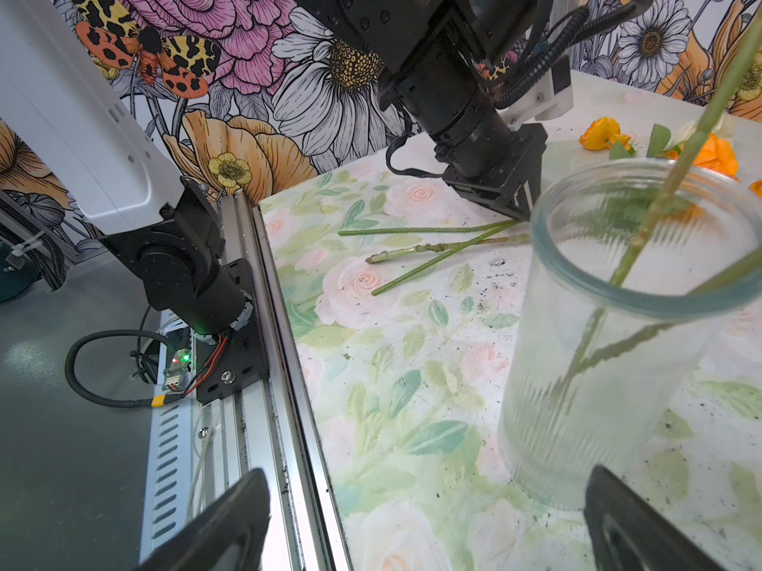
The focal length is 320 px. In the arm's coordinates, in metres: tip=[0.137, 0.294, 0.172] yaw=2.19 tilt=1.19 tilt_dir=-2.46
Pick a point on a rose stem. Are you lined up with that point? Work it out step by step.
Rose stem: pixel (440, 258)
Going straight down, the gripper lands at: (464, 548)
Gap right in the image ≈ -0.005 m
Gap up in the image ≈ 0.270 m
Image right, in the arm's axes = (cos(yaw), sin(yaw)) = (cos(2.19), sin(2.19)) = (-0.580, 0.814)
Image up, in the arm's axes = (-sin(yaw), cos(yaw)) = (-0.814, -0.580)
Move = gap right × image right + gap up × image up = -0.005 × (-0.580, 0.814) + 0.270 × (-0.814, -0.580) = (-0.217, -0.161) m
New position = tip + move = (0.137, 0.294) + (-0.217, -0.161) = (-0.080, 0.133) m
Distance to move = √((-0.217)² + (-0.161)²) = 0.270 m
Lined up (within 0.02 m)? 0.270 ≥ 0.02, so no
